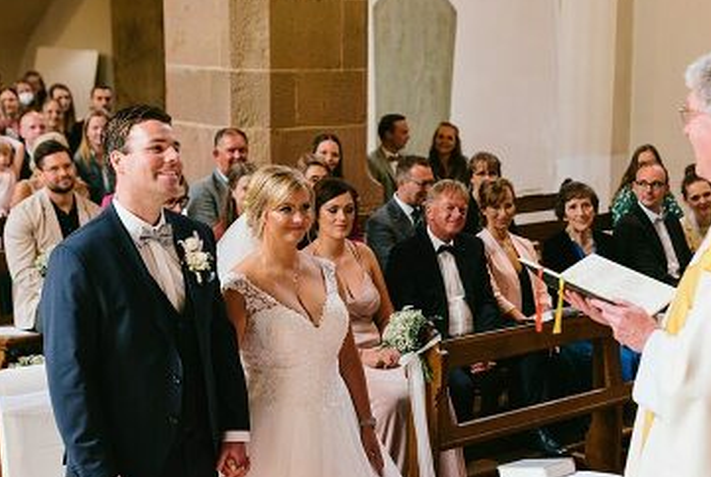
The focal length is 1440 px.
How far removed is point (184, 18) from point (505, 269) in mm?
2490

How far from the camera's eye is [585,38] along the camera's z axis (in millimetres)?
11446

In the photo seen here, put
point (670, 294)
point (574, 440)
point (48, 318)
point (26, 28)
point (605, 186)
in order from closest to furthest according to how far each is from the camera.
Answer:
1. point (670, 294)
2. point (48, 318)
3. point (574, 440)
4. point (605, 186)
5. point (26, 28)

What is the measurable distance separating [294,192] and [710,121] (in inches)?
63.0

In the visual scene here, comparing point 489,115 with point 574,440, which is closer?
point 574,440

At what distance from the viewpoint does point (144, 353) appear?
3.80 m

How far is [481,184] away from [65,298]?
12.8 feet

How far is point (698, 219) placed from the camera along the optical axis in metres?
8.10

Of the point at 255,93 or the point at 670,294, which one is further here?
the point at 255,93

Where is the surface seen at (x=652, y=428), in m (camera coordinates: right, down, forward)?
(0.64, 0.41, 3.05)

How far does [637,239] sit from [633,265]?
145 millimetres

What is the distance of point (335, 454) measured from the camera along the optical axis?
4367 millimetres

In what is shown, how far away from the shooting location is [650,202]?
741cm

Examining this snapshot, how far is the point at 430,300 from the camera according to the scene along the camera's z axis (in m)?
6.40

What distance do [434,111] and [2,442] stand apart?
31.8 ft

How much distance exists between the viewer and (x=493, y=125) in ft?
42.7

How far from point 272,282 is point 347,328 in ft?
0.99

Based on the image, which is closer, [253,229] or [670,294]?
[670,294]

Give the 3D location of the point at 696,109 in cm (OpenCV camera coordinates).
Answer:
(71, -27, 299)

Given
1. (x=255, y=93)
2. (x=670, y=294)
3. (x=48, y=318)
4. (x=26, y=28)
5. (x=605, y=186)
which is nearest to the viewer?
(x=670, y=294)

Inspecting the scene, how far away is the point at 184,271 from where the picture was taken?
396 cm

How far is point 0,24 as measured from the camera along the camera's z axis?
20266 mm

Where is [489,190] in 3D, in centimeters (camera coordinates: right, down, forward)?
(63, -23, 679)
